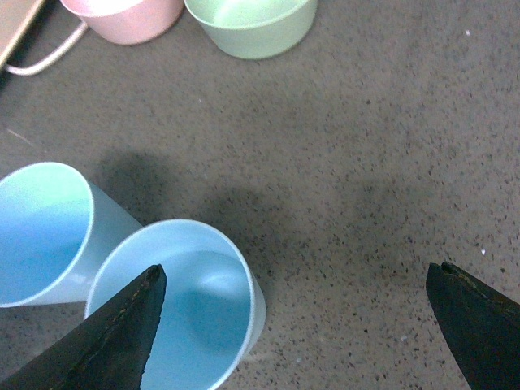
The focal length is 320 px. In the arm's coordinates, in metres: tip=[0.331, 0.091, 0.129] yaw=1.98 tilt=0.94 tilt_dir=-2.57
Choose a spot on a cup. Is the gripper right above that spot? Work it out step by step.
Cup: pixel (62, 225)
Going straight down, the gripper lands at: (309, 305)
Error right in the image ≈ -0.161 m
Error up in the image ≈ 0.048 m
Image right, in the arm's axes = (cos(yaw), sin(yaw)) = (cos(1.98), sin(1.98)) = (-0.398, 0.917)
Image up, in the arm's axes = (-sin(yaw), cos(yaw)) = (-0.917, -0.398)
Move = error right · image right + error up · image up = -0.161 · (-0.398, 0.917) + 0.048 · (-0.917, -0.398) = (0.020, -0.167) m
New position = tip + move = (0.331, 0.091) + (0.020, -0.167) = (0.351, -0.076) m
Length of the move = √(0.020² + (-0.167)²) = 0.168 m
Lined up (within 0.02 m)? 0.168 ≥ 0.02, so no
